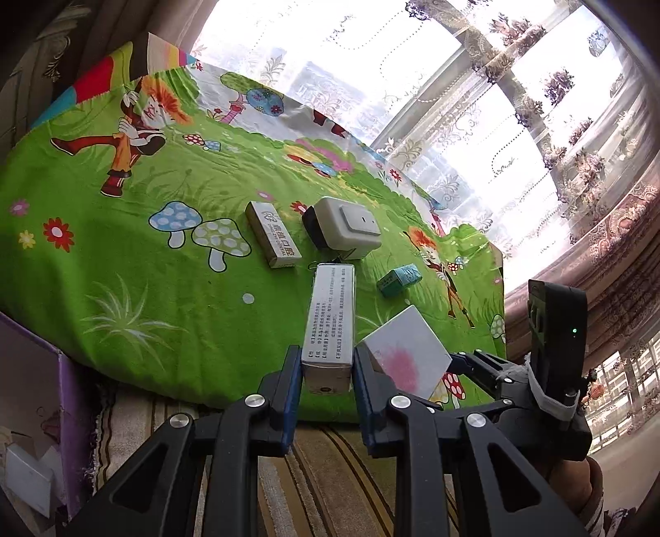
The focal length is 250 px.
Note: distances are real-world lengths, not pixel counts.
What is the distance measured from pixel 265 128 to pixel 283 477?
0.548m

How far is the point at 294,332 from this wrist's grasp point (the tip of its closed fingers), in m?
0.082

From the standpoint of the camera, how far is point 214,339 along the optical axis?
0.165 metres

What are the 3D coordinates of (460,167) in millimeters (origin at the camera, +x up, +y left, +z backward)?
(368, -427, -658)

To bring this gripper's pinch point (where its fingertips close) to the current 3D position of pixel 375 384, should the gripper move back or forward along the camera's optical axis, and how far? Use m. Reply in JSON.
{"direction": "back", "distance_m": 0.042}

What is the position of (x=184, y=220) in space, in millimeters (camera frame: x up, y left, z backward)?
(60, 132, -206)

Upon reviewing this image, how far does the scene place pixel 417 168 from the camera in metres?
0.668

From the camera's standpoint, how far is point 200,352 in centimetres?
15.3

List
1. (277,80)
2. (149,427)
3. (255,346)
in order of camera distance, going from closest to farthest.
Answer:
1. (149,427)
2. (255,346)
3. (277,80)

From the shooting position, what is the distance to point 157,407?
0.405ft

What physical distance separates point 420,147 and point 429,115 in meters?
0.106

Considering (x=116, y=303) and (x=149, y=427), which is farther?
(x=116, y=303)

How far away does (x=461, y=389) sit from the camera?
11.98 inches

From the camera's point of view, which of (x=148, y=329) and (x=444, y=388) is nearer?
(x=148, y=329)

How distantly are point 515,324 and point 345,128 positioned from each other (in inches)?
43.50

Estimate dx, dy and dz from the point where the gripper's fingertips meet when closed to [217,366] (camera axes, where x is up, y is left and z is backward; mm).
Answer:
(-20, 73, -25)

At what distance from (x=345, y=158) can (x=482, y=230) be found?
602 mm

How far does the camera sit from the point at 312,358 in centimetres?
11.0

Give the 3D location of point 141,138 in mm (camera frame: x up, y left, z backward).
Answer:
(190, 239, -224)

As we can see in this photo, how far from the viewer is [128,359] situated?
0.119m

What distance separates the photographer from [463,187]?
69.8 centimetres

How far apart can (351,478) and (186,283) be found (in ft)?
0.598

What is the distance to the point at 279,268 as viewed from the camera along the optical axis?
0.788ft

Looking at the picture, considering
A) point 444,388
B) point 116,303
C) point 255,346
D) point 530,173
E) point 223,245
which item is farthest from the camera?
point 530,173

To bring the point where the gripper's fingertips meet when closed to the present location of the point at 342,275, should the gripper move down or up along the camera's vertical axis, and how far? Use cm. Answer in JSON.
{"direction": "up", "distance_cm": 4.0}

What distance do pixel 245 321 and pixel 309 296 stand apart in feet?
0.247

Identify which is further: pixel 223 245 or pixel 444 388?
pixel 444 388
